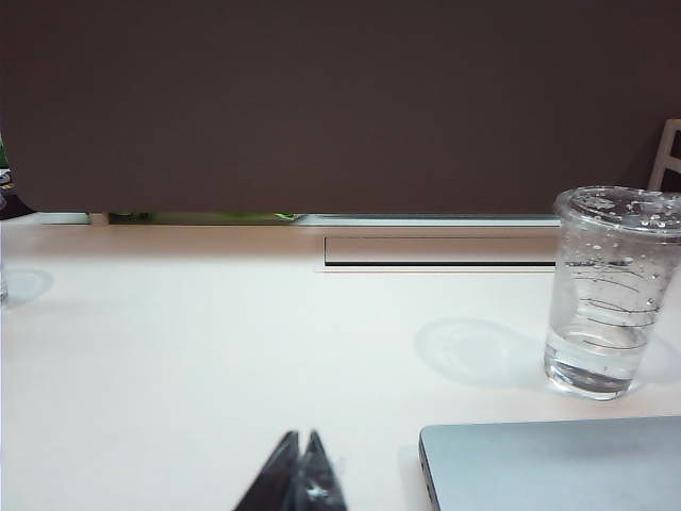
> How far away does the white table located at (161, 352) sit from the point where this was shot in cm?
About 41.4 centimetres.
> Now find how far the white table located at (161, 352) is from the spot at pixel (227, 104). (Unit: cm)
It's about 34.4 centimetres.
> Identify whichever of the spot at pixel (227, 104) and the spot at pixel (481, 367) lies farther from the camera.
The spot at pixel (227, 104) is farther.
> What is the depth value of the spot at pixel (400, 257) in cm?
The depth is 60.8 centimetres.
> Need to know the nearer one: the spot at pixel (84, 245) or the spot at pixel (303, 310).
The spot at pixel (303, 310) is the nearer one.
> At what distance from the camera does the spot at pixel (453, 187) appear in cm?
About 68.6 centimetres.
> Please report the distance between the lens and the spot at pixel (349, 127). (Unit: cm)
Estimated at 63.8 centimetres.
